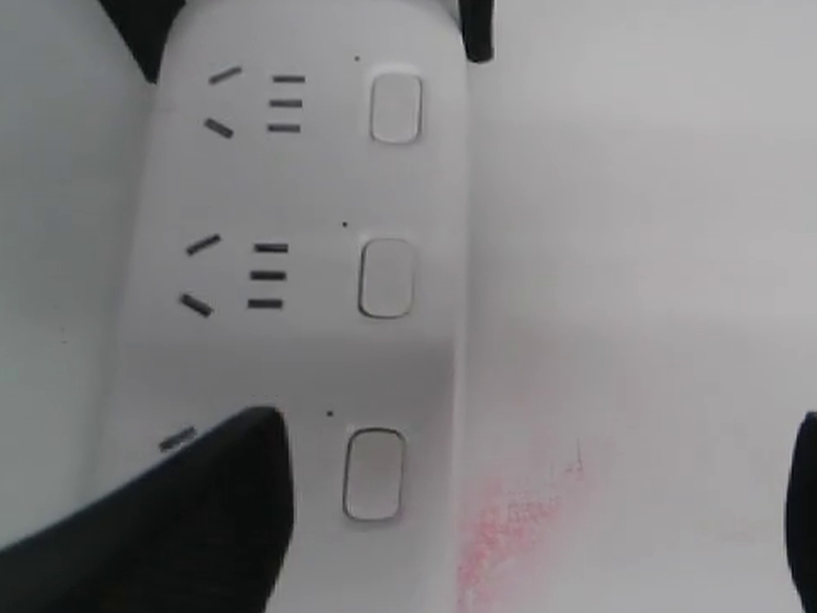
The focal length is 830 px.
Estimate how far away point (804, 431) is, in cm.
11.7
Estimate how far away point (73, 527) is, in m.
0.082
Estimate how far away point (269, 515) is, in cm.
11.2
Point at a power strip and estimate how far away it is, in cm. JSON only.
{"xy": [297, 276], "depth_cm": 18.1}
